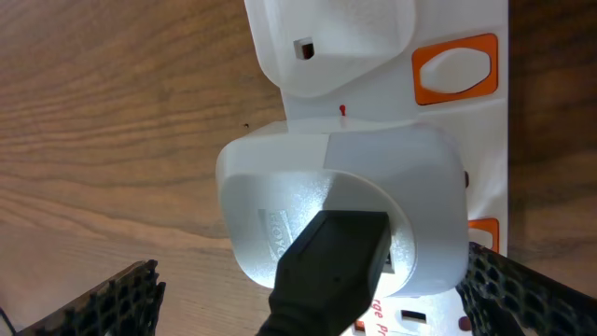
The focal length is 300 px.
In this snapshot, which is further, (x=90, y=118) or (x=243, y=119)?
(x=90, y=118)

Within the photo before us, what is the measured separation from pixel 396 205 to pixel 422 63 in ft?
0.136

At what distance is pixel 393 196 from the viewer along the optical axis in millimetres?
63

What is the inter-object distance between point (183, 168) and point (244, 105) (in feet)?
0.196

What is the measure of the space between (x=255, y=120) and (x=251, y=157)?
2.52 inches

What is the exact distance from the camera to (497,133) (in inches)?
3.32

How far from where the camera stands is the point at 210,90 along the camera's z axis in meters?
0.144

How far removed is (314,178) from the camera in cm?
6.8

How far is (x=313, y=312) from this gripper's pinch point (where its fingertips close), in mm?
55

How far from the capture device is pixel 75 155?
215 millimetres

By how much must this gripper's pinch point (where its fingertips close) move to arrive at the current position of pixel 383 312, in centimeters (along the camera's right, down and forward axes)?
(3.4, 2.1, 2.1)

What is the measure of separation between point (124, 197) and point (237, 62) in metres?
0.137

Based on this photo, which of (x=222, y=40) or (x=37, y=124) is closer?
(x=222, y=40)

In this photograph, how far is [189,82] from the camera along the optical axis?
0.148m

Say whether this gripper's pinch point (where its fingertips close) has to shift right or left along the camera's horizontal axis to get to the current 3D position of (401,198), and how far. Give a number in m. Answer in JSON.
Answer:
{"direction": "right", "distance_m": 0.022}

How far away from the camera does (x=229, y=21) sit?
0.127 meters

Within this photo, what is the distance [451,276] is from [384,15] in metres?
0.065

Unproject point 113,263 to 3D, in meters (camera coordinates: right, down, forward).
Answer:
(-0.152, 0.081, 0.250)

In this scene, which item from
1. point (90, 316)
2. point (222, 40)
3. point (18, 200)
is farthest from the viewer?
point (18, 200)

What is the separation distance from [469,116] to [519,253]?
0.066 metres

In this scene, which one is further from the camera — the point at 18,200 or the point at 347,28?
the point at 18,200

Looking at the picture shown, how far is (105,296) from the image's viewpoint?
0.072 m

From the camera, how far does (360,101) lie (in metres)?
0.090

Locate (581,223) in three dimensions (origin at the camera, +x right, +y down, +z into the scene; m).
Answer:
(0.096, 0.019, 0.101)

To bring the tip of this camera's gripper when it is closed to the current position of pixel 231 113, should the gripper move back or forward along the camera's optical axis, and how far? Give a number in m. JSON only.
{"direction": "forward", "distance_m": 0.049}

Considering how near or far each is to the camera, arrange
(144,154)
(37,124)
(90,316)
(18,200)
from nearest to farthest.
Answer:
1. (90,316)
2. (144,154)
3. (37,124)
4. (18,200)

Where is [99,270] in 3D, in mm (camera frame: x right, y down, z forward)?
(-174, 92, 266)
